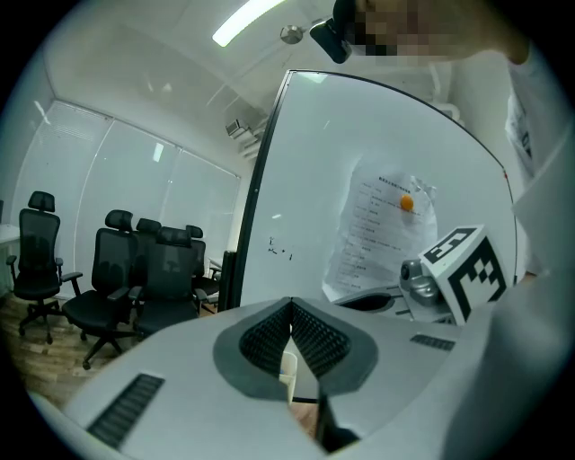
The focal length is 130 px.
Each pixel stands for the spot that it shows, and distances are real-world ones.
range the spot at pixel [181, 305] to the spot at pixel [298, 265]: 150 centimeters
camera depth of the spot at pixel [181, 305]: 103 centimeters
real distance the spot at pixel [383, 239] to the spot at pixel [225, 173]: 254 centimeters
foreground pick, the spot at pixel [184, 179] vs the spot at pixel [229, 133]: The spot at pixel [184, 179]
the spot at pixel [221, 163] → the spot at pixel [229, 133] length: 59 centimeters
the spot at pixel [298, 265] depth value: 22 centimeters
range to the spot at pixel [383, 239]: 21 centimeters
